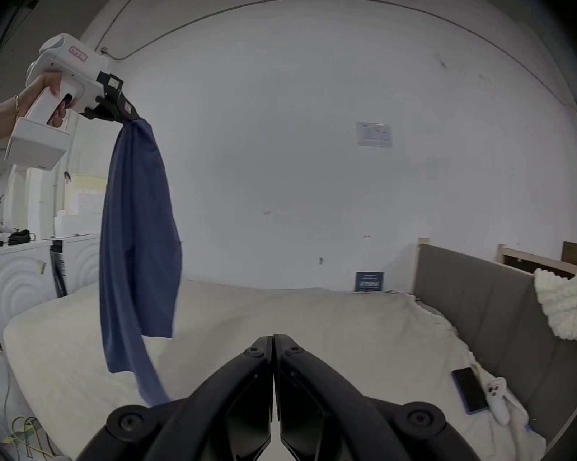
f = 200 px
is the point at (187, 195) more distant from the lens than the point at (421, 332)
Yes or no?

yes

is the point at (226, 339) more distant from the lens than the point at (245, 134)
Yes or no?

no

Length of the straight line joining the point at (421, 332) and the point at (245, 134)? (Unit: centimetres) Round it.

roughly 143 cm

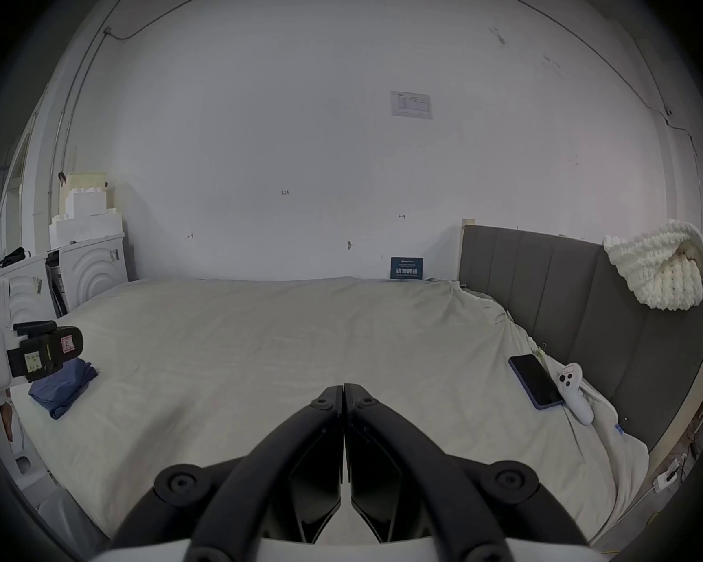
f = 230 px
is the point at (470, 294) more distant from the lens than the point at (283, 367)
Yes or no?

yes

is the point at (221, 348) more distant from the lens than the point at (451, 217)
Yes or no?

no

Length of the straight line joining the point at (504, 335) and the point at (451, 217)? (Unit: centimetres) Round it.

roughly 78 cm

